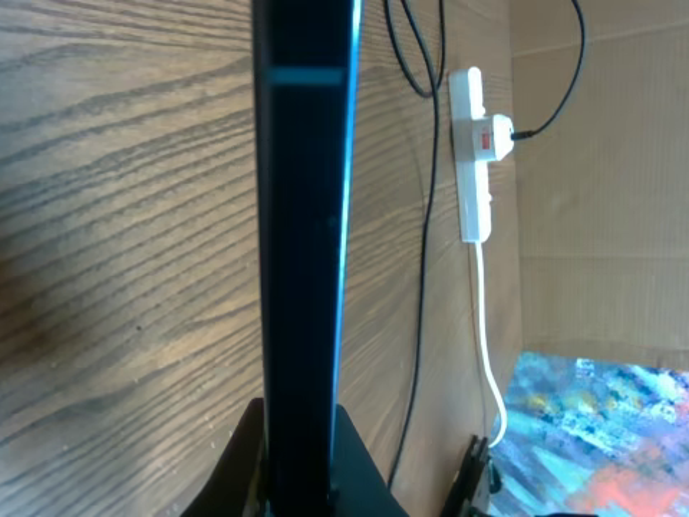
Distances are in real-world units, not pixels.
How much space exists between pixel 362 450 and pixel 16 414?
13.6 cm

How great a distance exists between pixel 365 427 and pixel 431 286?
0.592ft

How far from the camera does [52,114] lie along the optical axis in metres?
0.155

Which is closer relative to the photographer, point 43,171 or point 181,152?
point 43,171

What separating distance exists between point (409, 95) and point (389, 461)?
0.331 metres

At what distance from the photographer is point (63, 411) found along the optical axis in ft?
0.525

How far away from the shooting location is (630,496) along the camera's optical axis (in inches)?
40.59

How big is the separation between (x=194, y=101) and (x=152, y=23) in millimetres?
36

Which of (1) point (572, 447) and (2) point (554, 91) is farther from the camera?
(1) point (572, 447)

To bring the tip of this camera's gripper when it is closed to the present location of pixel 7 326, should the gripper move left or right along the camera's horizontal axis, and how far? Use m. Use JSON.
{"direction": "left", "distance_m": 0.102}

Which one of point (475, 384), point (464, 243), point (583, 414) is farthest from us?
point (583, 414)

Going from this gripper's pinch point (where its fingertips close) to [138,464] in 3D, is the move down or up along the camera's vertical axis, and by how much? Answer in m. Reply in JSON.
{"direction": "down", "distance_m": 0.053}

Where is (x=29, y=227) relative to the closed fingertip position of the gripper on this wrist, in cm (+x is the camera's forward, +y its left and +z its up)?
(5.5, 9.8, 4.4)

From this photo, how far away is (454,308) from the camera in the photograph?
573mm

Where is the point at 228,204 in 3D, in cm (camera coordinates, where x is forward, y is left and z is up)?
(23.4, 5.9, 2.7)

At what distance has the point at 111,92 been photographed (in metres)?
0.175

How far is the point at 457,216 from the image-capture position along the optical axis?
0.578 meters

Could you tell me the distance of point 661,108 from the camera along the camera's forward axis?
2.654 feet

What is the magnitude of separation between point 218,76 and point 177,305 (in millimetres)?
113

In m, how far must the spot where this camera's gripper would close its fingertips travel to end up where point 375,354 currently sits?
0.297

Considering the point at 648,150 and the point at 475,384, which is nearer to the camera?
the point at 475,384

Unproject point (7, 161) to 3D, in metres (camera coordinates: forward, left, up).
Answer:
(0.143, 0.110, 0.032)

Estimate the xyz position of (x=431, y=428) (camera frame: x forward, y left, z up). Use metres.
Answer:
(0.507, -0.092, -0.182)

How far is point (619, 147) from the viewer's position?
850mm

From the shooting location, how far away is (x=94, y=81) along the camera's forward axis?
0.169m

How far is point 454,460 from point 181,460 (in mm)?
457

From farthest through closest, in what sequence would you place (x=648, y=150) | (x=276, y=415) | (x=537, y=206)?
1. (x=537, y=206)
2. (x=648, y=150)
3. (x=276, y=415)
